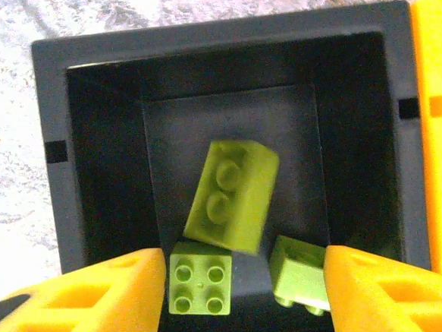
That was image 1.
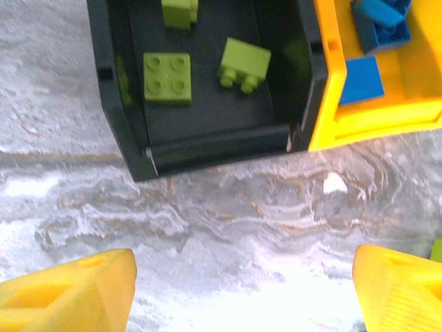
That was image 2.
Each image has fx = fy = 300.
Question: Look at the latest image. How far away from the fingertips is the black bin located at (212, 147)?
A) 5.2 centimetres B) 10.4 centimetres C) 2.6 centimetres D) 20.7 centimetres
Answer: B

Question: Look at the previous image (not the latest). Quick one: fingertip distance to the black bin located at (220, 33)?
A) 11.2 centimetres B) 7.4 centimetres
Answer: B

